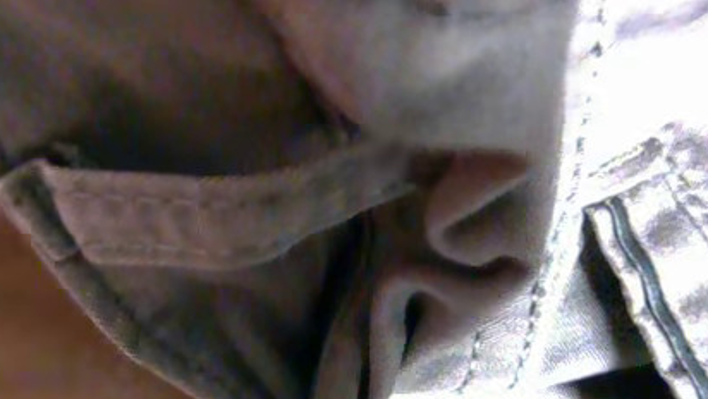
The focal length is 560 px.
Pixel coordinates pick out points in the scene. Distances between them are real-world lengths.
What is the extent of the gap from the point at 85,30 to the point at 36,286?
0.034 meters

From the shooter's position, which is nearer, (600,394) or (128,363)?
(128,363)

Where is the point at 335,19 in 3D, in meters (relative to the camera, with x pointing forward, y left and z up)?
(0.080, 0.003, 0.026)

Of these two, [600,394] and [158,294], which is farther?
[600,394]

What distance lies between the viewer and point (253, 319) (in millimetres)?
85

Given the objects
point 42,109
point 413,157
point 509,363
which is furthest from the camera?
point 509,363

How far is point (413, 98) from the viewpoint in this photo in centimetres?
8.9

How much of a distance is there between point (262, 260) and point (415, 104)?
3.4 cm

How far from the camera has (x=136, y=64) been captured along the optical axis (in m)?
0.073

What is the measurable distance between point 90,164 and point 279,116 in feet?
0.089

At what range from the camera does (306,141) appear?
8.5cm

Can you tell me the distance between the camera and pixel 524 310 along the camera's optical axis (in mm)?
111

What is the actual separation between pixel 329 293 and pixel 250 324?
0.014 meters

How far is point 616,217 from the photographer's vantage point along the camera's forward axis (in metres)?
0.118

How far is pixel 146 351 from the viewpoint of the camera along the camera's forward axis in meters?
0.079

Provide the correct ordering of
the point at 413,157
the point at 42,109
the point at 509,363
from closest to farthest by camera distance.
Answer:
1. the point at 42,109
2. the point at 413,157
3. the point at 509,363

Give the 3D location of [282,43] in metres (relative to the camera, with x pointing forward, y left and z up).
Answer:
(0.079, 0.010, 0.022)

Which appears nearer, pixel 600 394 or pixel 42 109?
pixel 42 109

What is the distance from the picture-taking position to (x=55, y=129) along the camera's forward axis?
70 millimetres

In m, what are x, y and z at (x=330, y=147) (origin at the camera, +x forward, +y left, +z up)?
(0.087, 0.004, 0.008)

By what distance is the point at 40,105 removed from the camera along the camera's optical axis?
6.9cm
